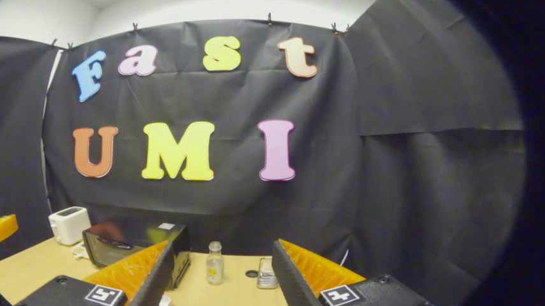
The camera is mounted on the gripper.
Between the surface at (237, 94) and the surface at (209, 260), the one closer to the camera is the surface at (209, 260).
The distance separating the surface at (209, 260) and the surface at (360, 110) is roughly 39.6in.
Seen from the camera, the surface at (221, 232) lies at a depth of 34.8in.
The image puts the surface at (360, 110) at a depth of 37.8in.
